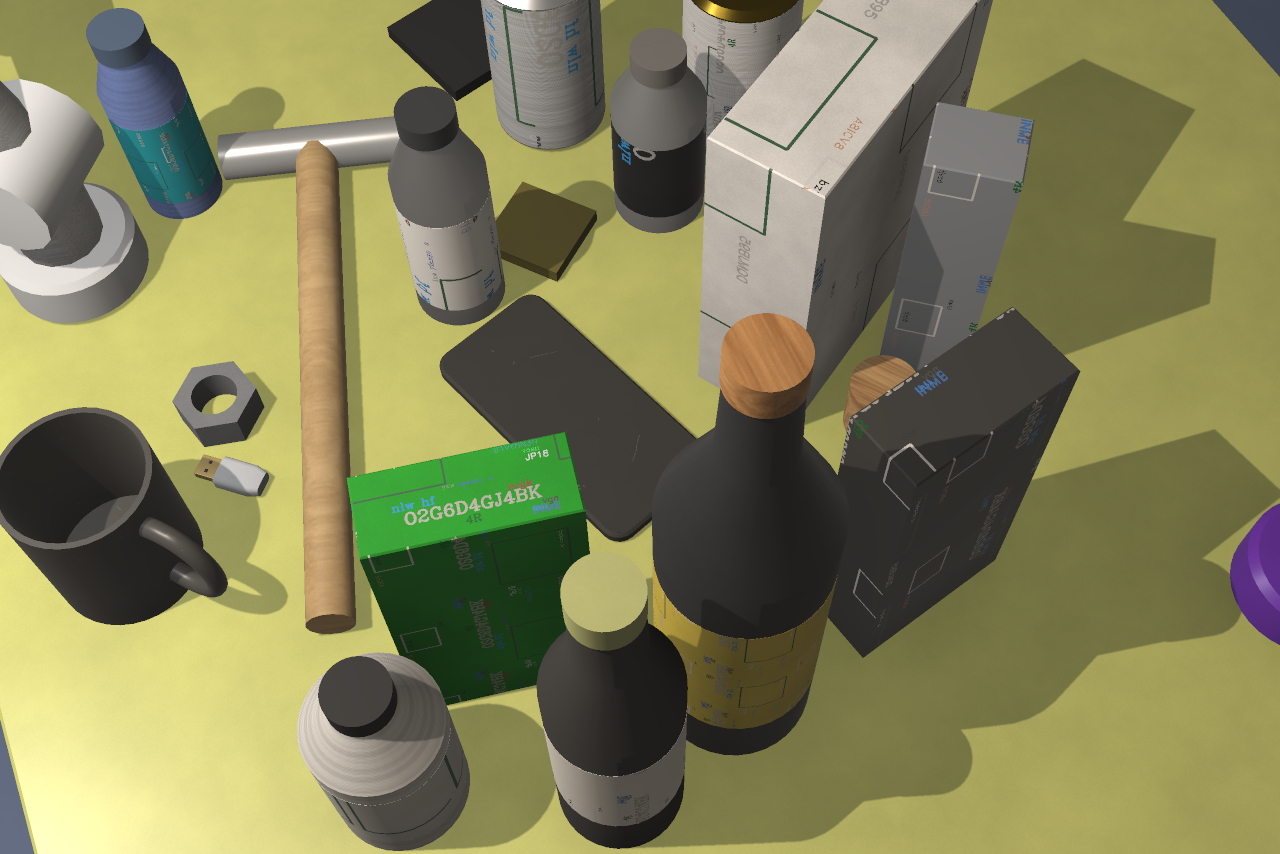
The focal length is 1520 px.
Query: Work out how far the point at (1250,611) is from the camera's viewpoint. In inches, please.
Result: The photo places the point at (1250,611) at a depth of 29.6 inches.
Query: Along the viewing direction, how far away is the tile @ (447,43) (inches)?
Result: The tile @ (447,43) has a depth from the camera of 37.3 inches.
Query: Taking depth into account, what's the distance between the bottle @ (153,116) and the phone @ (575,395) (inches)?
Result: The vector from the bottle @ (153,116) to the phone @ (575,395) has a length of 10.7 inches.
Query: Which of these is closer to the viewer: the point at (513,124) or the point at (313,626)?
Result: Of the point at (513,124) and the point at (313,626), the one in front from the camera's view is the point at (313,626).
